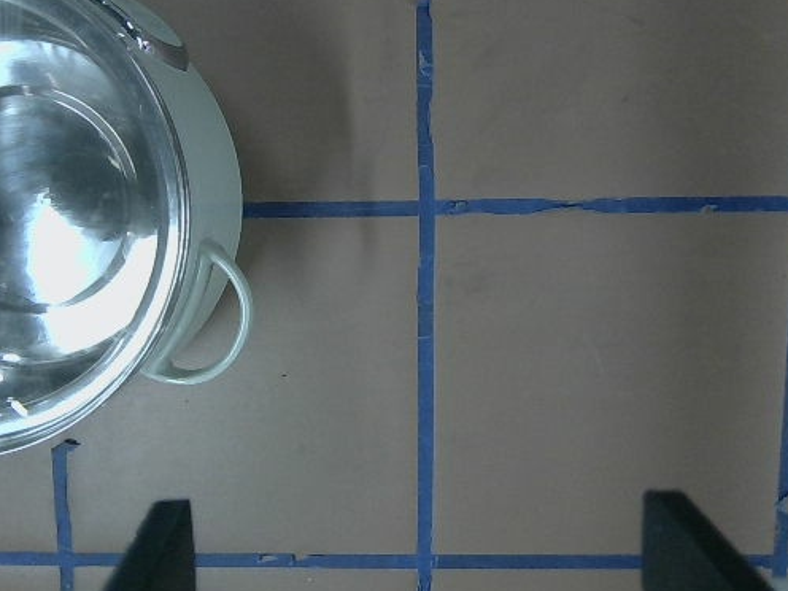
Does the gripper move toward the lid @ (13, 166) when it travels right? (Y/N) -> N
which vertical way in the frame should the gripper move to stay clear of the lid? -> down
